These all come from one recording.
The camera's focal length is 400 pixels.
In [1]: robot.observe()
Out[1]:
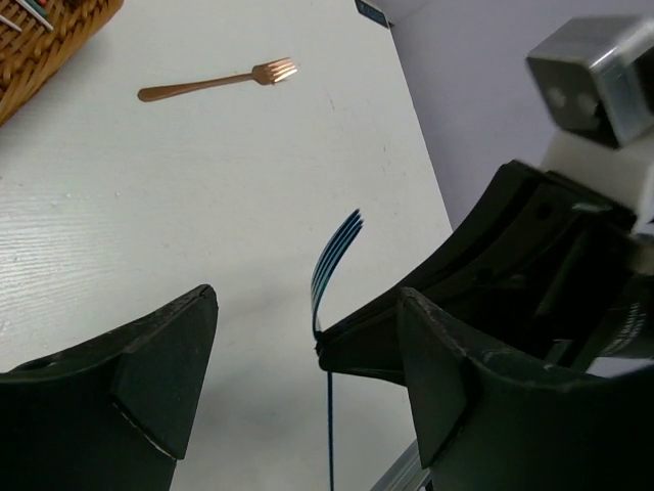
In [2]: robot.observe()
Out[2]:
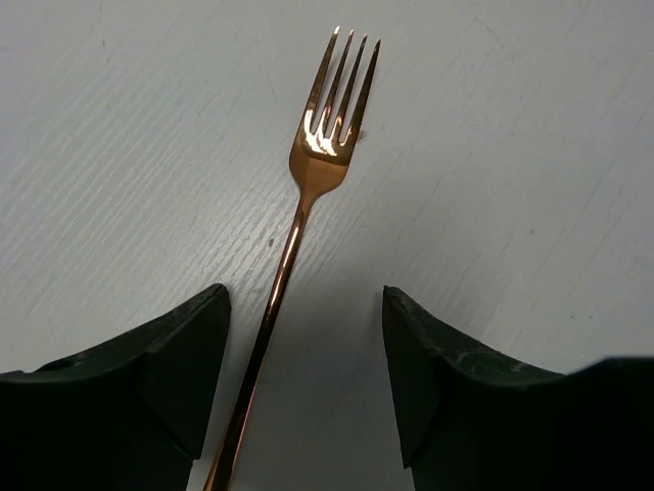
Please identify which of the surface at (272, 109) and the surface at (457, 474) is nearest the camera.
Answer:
surface at (457, 474)
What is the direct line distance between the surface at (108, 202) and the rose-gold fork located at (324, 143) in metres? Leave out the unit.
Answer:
0.086
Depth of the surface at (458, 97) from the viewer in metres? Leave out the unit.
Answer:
0.166
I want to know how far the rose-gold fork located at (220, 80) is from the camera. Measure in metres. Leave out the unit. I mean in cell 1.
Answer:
0.418
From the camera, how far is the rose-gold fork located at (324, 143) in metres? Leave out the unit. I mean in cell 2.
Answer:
0.159
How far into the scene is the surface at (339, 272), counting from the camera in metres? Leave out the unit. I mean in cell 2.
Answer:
0.155
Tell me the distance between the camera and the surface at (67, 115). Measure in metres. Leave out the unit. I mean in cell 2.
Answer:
0.154
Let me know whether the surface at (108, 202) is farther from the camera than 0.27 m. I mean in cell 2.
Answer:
No
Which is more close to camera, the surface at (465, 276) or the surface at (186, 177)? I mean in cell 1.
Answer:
surface at (465, 276)
